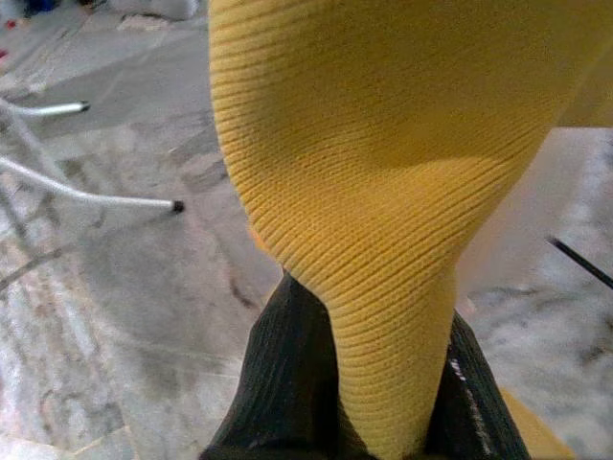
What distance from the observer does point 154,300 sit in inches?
32.32

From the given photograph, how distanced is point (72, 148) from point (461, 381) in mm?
1238

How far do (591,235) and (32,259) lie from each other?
1.341 meters

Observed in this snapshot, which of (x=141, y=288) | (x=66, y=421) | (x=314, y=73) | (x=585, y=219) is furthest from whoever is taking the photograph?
(x=585, y=219)

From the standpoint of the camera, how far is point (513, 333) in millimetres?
825

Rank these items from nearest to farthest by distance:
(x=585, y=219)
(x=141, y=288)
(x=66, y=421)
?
(x=66, y=421)
(x=141, y=288)
(x=585, y=219)

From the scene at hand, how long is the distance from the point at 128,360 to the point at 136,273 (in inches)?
7.53

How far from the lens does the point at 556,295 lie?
0.877 meters

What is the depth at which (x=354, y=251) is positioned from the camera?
56 mm

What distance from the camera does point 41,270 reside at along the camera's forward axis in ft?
2.798

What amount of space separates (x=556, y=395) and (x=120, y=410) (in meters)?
0.821

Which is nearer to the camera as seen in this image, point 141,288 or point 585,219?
point 141,288

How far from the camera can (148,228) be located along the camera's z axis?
923mm

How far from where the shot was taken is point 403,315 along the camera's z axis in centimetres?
5.5

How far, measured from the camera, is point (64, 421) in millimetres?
686

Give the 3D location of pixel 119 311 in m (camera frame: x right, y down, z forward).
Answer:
(-0.388, 0.179, 0.805)

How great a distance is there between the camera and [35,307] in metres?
0.806

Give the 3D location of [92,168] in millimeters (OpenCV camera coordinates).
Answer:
(-568, -153, 1030)

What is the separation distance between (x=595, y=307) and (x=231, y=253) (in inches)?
32.67

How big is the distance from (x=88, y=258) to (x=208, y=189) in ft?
1.047

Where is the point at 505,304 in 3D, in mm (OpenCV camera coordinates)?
(447, 176, 866)

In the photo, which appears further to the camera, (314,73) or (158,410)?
(158,410)

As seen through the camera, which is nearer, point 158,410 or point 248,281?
point 158,410
